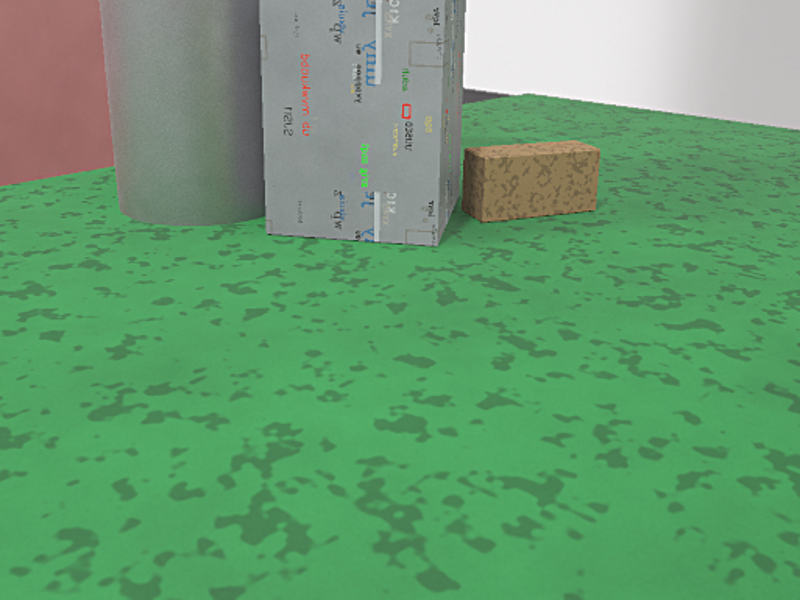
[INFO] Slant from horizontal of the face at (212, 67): 89 degrees
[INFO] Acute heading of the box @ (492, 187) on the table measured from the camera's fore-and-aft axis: 67 degrees
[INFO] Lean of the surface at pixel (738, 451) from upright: 90 degrees
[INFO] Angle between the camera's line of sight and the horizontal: 22 degrees
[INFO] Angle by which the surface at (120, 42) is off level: 90 degrees
